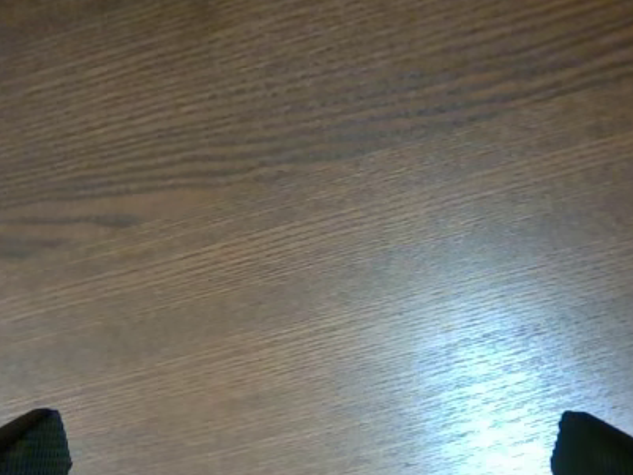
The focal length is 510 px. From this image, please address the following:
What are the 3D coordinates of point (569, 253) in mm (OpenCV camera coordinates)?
(119, 8, 243)

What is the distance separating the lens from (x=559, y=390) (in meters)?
0.261

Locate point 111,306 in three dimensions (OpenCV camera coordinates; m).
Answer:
(-0.097, 0.033, 0.239)

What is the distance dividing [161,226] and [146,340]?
0.188 ft

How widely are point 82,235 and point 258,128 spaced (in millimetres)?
94

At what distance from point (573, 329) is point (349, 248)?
0.391 feet

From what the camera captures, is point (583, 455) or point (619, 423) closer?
point (583, 455)

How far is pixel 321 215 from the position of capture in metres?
0.233

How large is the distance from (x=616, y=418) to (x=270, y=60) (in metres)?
0.249

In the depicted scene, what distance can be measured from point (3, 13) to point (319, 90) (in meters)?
0.133

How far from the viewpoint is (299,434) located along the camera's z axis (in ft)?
0.855

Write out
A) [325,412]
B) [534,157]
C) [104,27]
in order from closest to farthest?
[104,27]
[534,157]
[325,412]

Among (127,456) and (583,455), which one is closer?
(583,455)

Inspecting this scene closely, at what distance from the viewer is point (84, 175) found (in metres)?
0.224

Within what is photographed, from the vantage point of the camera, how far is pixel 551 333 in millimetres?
253

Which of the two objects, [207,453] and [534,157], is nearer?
[534,157]

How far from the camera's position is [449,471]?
0.270m

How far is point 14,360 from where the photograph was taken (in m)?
0.244

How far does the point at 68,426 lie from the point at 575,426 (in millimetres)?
246

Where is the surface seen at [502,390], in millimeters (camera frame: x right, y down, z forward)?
(94, 78, 259)

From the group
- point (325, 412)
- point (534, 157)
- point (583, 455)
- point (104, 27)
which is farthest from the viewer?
point (325, 412)

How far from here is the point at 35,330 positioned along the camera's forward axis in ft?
0.790

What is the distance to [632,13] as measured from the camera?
21.8 centimetres
